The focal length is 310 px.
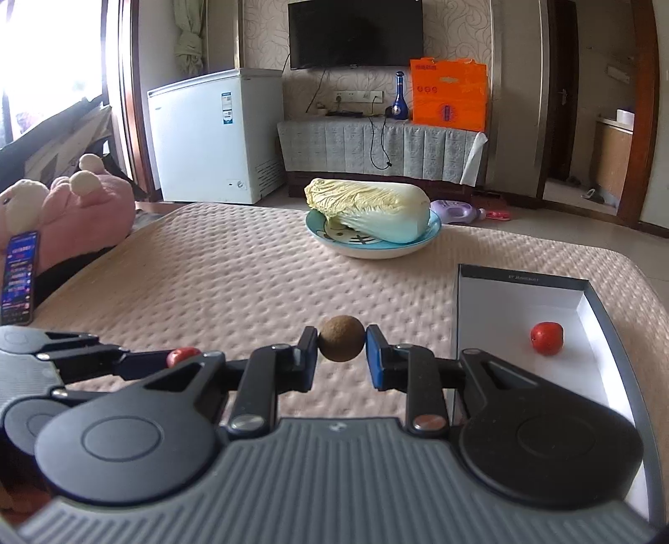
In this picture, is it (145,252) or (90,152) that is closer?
(145,252)

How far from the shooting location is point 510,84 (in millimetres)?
1550

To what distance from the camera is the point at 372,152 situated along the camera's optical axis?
5.607 feet

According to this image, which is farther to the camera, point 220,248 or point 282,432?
point 220,248

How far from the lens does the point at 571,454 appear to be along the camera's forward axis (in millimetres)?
37

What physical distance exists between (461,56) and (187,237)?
1.99 metres

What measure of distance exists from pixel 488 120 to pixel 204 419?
7.034 feet

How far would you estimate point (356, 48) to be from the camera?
5.629 feet

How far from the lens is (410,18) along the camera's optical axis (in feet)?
4.94

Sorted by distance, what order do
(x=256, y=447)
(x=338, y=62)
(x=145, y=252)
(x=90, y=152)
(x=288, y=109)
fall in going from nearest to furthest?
1. (x=256, y=447)
2. (x=145, y=252)
3. (x=90, y=152)
4. (x=338, y=62)
5. (x=288, y=109)

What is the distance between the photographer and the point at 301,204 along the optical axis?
1.94m

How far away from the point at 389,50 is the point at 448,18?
48.6 cm

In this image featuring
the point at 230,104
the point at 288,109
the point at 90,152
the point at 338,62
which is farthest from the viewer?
the point at 288,109

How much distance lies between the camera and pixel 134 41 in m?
1.47

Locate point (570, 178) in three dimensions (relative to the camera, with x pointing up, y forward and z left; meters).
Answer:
(0.851, 2.621, -2.519)

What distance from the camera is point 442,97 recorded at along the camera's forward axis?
1.43m

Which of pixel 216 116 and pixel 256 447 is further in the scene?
pixel 216 116

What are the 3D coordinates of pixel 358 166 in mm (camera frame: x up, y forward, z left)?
(534, 1781, -108)

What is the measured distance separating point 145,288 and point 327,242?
26.2 centimetres

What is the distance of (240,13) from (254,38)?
0.28 metres

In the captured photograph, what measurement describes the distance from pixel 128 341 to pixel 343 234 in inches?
13.38

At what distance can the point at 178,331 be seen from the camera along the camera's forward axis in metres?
0.30

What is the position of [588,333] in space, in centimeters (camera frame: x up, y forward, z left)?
(-8.5, 25.4, -27.5)
